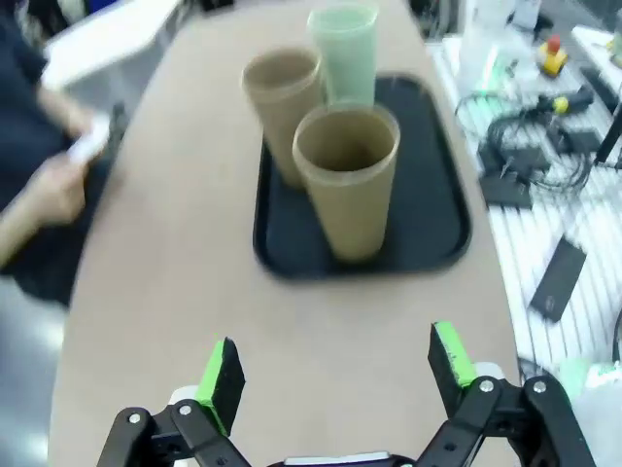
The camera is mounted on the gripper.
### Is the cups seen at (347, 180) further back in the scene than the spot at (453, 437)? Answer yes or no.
yes

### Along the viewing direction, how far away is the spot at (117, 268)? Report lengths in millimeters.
461

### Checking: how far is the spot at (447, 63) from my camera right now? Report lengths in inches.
30.2

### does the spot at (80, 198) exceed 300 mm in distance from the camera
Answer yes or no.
yes

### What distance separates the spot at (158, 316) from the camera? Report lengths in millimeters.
412

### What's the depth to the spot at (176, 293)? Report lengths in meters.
0.424

